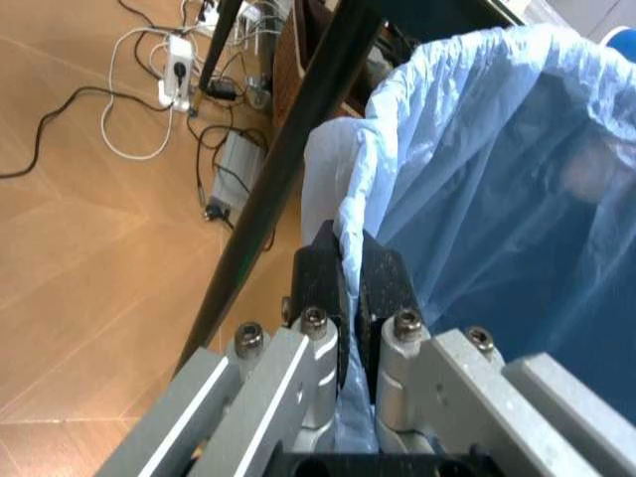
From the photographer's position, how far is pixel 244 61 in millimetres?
1399

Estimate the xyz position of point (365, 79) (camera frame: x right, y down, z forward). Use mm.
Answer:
(178, -437, 1176)

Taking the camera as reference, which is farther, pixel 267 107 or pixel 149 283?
pixel 267 107

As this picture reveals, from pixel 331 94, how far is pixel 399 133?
18.6cm

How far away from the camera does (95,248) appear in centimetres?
77.0

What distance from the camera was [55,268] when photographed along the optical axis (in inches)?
27.91

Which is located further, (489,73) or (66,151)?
(66,151)

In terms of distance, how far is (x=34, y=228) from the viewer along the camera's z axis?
0.725m

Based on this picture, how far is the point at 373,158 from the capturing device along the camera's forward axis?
129 mm

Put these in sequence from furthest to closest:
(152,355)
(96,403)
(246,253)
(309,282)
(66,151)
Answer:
1. (66,151)
2. (152,355)
3. (96,403)
4. (246,253)
5. (309,282)

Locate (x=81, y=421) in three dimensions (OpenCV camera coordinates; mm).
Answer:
(-455, 265, 618)

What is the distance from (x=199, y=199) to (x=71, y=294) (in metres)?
0.382

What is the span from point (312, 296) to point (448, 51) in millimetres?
120

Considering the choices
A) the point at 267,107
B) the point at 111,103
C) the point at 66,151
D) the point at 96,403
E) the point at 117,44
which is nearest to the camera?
the point at 96,403

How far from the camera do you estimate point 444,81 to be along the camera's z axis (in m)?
0.162

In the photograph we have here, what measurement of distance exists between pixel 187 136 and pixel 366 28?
92.6cm

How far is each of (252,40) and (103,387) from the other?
1.240 m

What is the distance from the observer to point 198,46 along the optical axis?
4.307 feet

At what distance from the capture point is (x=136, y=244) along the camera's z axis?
2.702 feet

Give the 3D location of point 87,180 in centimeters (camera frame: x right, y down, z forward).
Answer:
(-59.7, -11.5, 83.4)

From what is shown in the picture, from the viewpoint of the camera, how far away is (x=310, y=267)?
0.363 feet

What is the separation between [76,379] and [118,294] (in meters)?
0.158

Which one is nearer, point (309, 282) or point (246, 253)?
point (309, 282)
